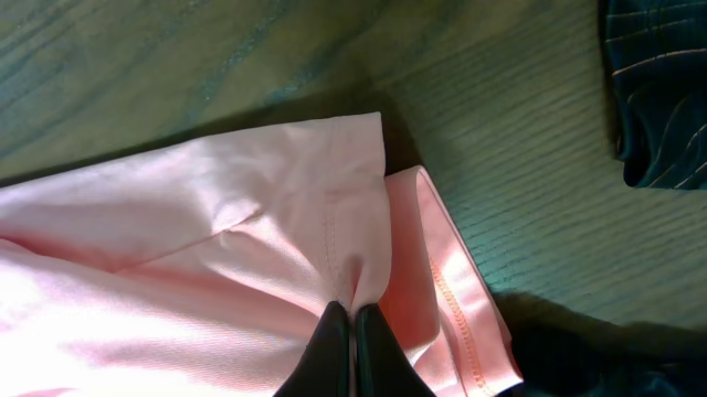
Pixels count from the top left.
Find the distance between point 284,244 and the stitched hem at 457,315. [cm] 8.5
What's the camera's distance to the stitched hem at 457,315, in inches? 6.5
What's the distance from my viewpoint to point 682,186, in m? 0.133
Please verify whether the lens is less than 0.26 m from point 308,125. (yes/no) Yes
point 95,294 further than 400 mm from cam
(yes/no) No
